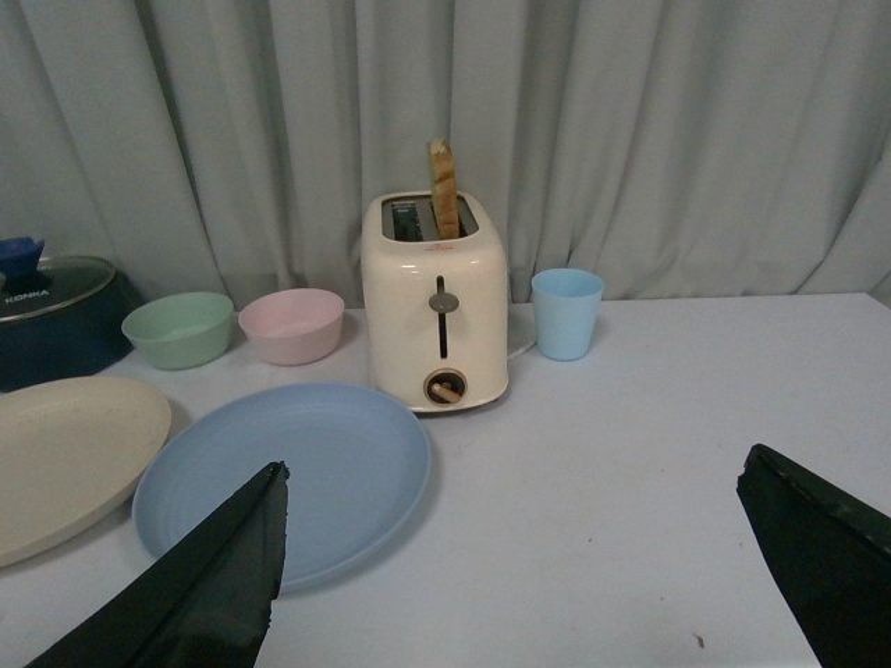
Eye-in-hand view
How far is the cream toaster located at 435,291 beyond where the jaws currently end, along the gripper axis? Reply in plain English.
The along-axis distance from the fingertips to the cream toaster located at 435,291 works out to 34.7 cm.

How far is the blue plate located at 354,448 beyond where the jaws currently end, along the gripper axis? Reply in plain English.
The along-axis distance from the fingertips to the blue plate located at 354,448 works out to 30.1 cm.

Does the cream toaster located at 435,291 lie left or right of the jaws? Reply in plain English.
Aligning the TCP with the cream toaster located at 435,291 requires a shift to the left.

How far do I shift left or right to line up with the blue plate located at 354,448? Reply in plain English.
The lateral shift required before the jaws line up with the blue plate located at 354,448 is 9.1 cm left.

